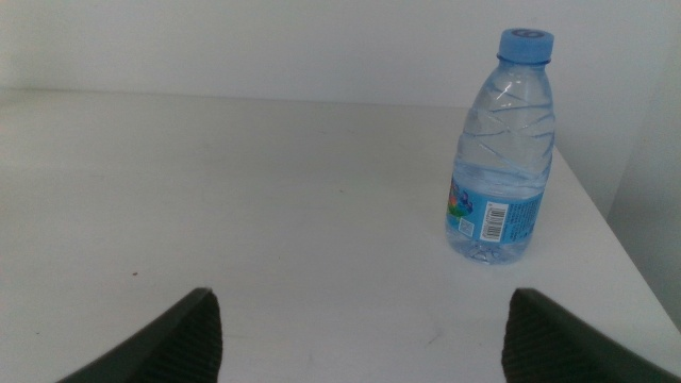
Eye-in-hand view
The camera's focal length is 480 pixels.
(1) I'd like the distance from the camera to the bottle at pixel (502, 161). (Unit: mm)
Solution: 322 millimeters
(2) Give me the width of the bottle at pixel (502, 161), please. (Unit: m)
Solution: 0.06 meters
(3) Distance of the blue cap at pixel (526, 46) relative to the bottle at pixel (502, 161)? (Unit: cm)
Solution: 7 centimeters
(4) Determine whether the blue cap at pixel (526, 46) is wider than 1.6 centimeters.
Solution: yes
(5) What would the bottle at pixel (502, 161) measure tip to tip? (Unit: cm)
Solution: 16 centimeters
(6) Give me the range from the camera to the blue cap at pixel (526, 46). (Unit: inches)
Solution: 11 inches
